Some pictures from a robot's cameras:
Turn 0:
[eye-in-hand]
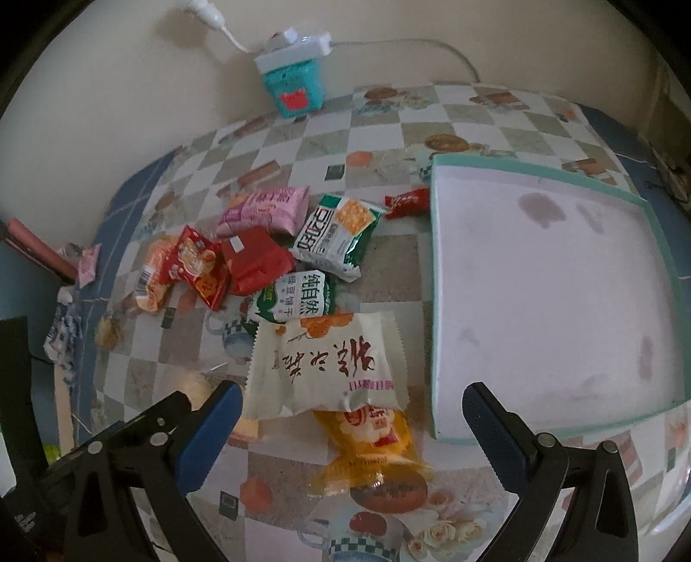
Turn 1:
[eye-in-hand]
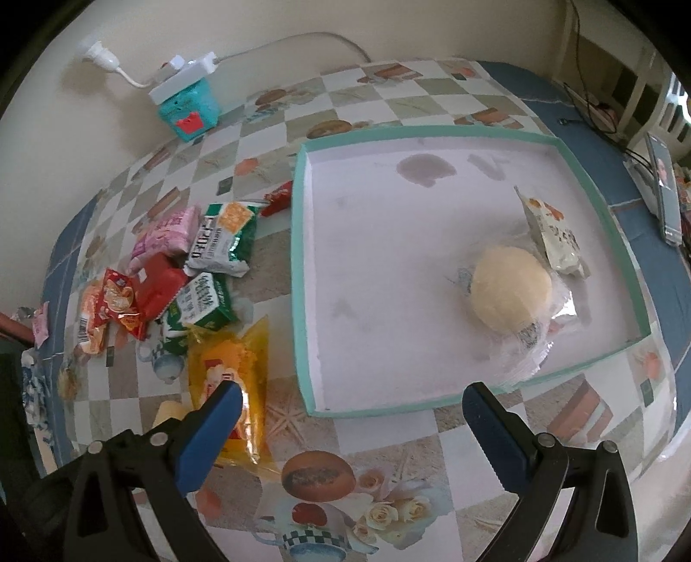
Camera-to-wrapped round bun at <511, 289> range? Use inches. Approx. 5.2 in
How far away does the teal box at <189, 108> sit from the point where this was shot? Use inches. Approx. 10.3 in
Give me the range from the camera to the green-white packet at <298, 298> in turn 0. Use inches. Approx. 7.4 in
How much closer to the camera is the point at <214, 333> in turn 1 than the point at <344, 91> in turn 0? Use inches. 6.4 in
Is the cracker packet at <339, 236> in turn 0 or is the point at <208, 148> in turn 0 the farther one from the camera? The point at <208, 148> in turn 0
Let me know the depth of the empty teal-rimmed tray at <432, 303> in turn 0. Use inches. Approx. 7.5 in
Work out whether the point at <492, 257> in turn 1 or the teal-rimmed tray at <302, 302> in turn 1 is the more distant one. The teal-rimmed tray at <302, 302> in turn 1
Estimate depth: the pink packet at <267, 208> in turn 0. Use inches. Approx. 8.5 in
